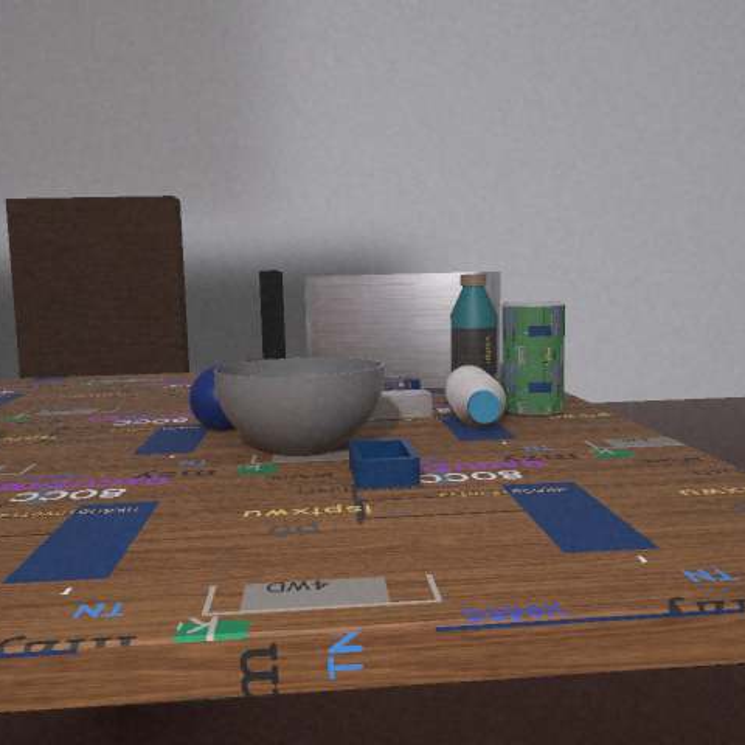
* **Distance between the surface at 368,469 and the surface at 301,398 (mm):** 92 millimeters
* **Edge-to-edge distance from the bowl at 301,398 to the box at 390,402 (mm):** 72 millimeters
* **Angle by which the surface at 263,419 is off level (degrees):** 64°
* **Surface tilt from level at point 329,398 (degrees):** 81°
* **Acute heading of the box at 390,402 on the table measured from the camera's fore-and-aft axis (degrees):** 80°
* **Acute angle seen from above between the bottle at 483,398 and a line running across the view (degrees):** 90°
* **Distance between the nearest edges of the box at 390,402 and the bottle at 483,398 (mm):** 16 millimeters
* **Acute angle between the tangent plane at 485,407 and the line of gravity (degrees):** 0°
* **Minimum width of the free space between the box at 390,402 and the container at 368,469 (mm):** 191 millimeters
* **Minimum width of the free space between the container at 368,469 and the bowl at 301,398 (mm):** 20 millimeters
